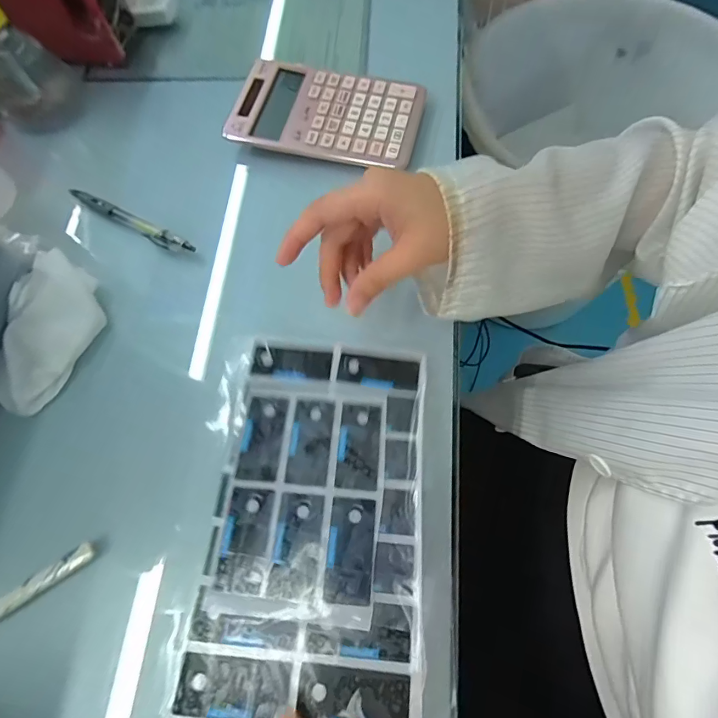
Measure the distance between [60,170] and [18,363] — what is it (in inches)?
11.20

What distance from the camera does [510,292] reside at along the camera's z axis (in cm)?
31.4

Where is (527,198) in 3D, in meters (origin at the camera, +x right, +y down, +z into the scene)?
(0.106, -0.101, 0.274)

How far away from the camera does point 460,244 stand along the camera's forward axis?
0.275 metres

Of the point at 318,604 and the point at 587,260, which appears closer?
the point at 318,604

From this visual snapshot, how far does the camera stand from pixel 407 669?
23.9 cm

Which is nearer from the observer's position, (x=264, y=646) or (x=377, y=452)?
(x=264, y=646)

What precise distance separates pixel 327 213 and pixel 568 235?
0.162m

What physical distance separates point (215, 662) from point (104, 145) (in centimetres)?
53.3

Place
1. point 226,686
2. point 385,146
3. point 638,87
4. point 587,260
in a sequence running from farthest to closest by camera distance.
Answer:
point 638,87 → point 385,146 → point 587,260 → point 226,686

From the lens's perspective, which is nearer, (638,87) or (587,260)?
(587,260)

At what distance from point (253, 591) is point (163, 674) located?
0.193 ft

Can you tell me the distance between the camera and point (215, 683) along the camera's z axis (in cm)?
23.5

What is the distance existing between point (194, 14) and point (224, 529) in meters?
0.571

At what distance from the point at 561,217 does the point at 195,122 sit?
0.422 meters

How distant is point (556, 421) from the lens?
36.7 cm

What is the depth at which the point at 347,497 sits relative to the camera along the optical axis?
28.1 cm

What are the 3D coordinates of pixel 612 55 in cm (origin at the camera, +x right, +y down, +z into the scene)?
(49.2, -58.9, 84.7)

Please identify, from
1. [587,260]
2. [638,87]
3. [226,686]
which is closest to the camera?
[226,686]

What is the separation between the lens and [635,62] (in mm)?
852

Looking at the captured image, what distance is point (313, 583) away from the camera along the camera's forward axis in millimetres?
258

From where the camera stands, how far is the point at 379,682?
0.775 feet

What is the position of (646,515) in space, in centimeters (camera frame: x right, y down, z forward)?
(17.7, 9.6, 26.8)
